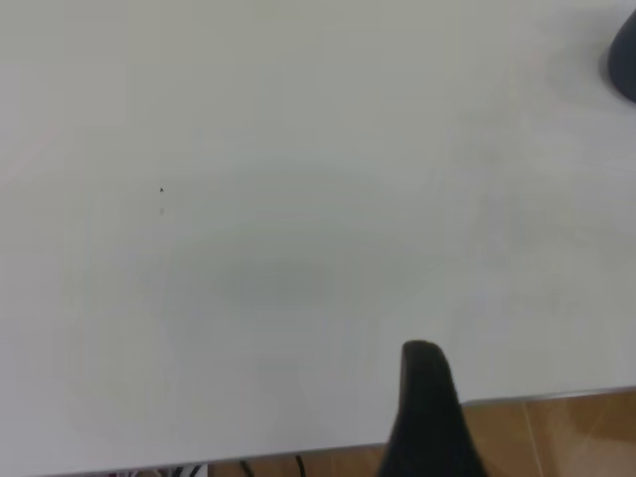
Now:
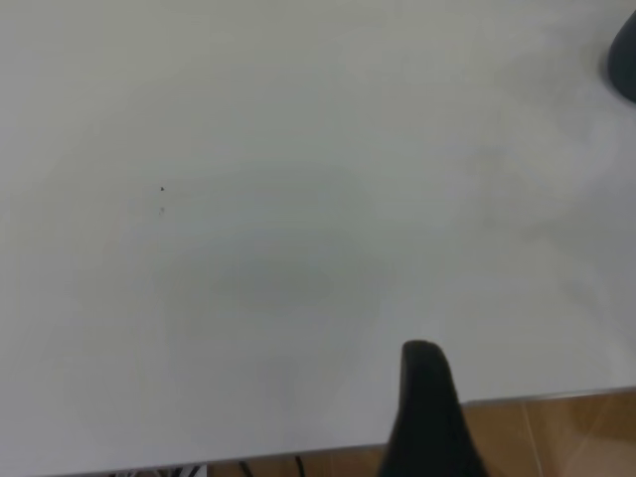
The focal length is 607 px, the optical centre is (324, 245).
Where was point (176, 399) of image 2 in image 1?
[176, 399]
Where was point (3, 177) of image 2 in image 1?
[3, 177]
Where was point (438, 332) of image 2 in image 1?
[439, 332]
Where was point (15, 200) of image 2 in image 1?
[15, 200]
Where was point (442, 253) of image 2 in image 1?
[442, 253]
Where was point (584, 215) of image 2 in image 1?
[584, 214]
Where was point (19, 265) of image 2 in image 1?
[19, 265]
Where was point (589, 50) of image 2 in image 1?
[589, 50]
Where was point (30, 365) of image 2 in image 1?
[30, 365]
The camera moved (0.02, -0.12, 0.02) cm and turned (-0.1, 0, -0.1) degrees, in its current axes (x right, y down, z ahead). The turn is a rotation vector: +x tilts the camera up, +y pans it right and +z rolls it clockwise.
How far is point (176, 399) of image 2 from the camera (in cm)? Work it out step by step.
Match in image 1: (176, 399)
Lens distortion: small
Without the rotation = (176, 399) rotated by (0.1, 0, 0.1) degrees = (176, 398)
Parallax in y = 398 - 399 = -1 px, too small to triangulate
Depth ≈ 46.9 cm
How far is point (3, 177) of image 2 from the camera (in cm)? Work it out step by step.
Match in image 1: (3, 177)
Lens distortion: small
Without the rotation = (3, 177) rotated by (0.1, 0, 0.1) degrees = (3, 175)
Parallax in y = 175 - 177 = -2 px, too small to triangulate
Depth ≈ 54.8 cm
